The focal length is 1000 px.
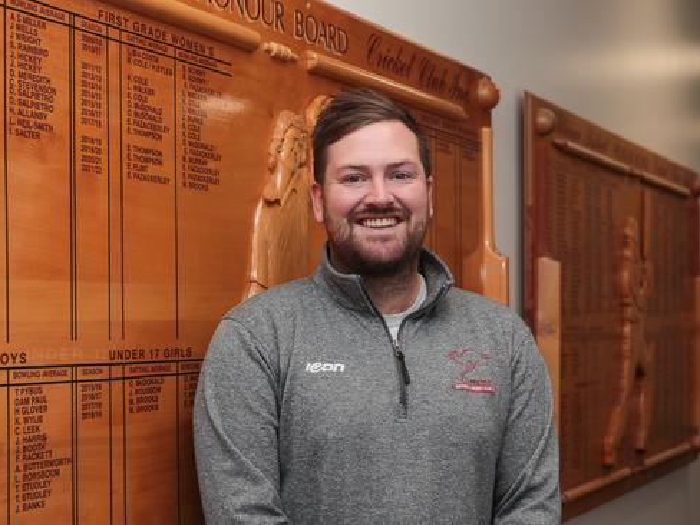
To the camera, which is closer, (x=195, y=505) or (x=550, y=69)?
(x=195, y=505)

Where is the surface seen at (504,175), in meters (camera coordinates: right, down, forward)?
(0.41, -0.23, 2.62)

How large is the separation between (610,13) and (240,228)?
6.91 feet

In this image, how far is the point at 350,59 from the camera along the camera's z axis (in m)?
1.92

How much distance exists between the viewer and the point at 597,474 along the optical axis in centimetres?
297

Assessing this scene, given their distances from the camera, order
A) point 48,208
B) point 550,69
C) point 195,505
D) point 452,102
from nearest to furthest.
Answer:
point 48,208, point 195,505, point 452,102, point 550,69

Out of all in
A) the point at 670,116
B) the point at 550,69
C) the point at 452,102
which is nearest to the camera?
the point at 452,102

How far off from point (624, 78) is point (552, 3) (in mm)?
668

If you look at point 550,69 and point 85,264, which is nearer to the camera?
point 85,264

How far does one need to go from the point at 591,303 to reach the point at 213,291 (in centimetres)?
169

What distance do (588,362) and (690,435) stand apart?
1161 mm

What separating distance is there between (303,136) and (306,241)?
0.19m

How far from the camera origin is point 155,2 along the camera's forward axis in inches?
57.6

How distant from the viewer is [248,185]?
5.46 feet

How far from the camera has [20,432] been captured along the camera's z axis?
1.27 m

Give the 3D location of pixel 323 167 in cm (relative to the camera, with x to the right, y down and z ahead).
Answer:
(-4, -15, 161)

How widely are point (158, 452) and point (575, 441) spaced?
1.65 m

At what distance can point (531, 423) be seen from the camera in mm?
1624

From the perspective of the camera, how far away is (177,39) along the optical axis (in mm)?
1526

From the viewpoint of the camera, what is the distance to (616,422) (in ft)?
10.1

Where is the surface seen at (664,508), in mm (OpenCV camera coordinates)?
(1171, 915, 3698)

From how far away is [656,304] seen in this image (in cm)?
353

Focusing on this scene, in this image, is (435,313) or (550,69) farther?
(550,69)
